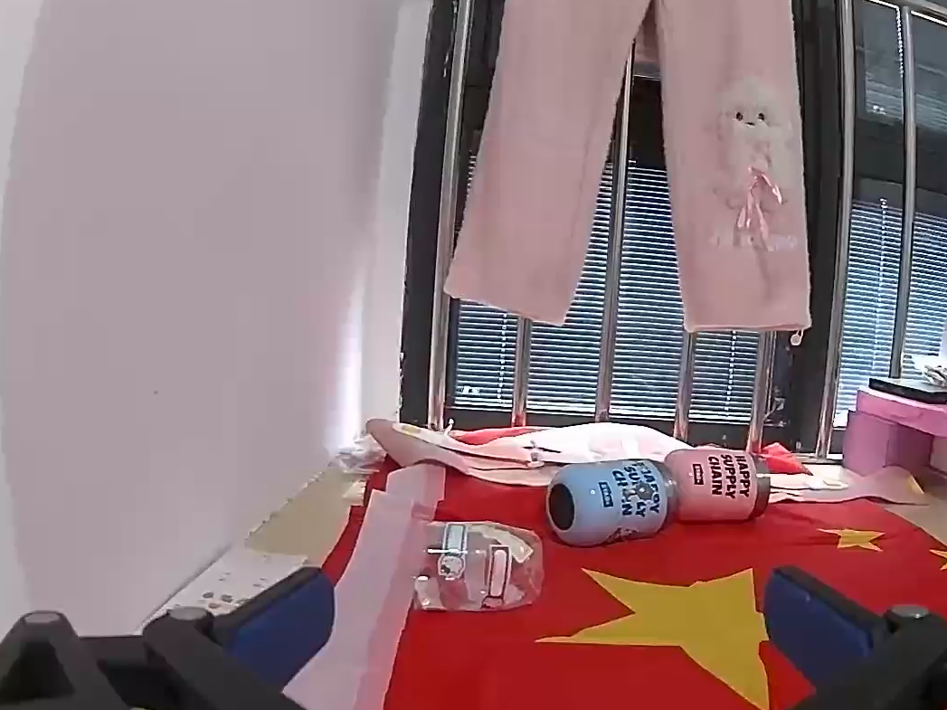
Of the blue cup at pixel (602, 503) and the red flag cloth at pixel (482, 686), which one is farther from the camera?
That would be the blue cup.

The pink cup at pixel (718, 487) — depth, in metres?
0.715 metres from the camera.

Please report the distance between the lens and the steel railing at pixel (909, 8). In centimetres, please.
The camera is 95.6 centimetres from the steel railing at pixel (909, 8).

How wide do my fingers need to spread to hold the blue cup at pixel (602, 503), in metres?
0.076 metres

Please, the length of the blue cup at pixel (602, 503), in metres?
I make the blue cup at pixel (602, 503) about 0.128 metres.

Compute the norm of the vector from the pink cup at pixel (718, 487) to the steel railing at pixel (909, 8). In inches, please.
Roughly 38.6 inches in a straight line.

